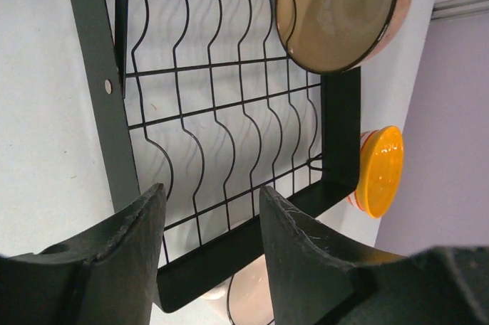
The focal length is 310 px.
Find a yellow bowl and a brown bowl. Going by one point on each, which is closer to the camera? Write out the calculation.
Yellow bowl: at (383, 153), depth ≈ 41.5 cm
Brown bowl: at (338, 20), depth ≈ 28.7 cm
Depths: 28.7 < 41.5
Closer to the camera: brown bowl
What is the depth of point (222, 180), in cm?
31.7
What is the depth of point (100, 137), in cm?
22.8
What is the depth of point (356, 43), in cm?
27.2
